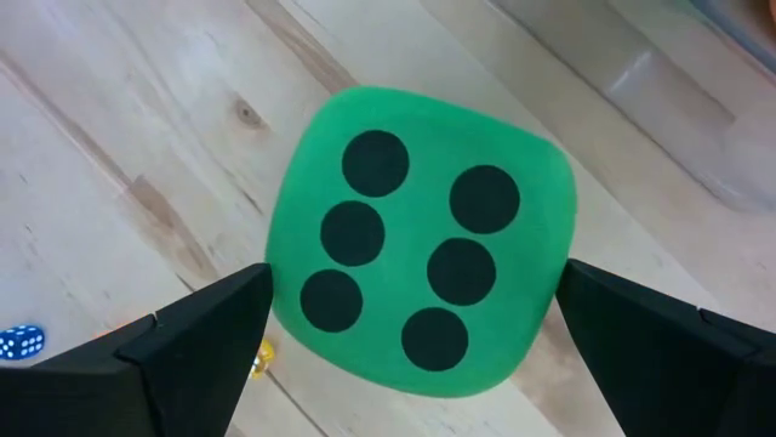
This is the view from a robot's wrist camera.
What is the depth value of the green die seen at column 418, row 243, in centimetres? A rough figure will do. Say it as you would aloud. ten centimetres
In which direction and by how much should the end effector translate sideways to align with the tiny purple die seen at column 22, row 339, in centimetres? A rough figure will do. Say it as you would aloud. left: twenty centimetres
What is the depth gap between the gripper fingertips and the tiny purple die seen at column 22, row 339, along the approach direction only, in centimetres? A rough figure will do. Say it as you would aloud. seven centimetres
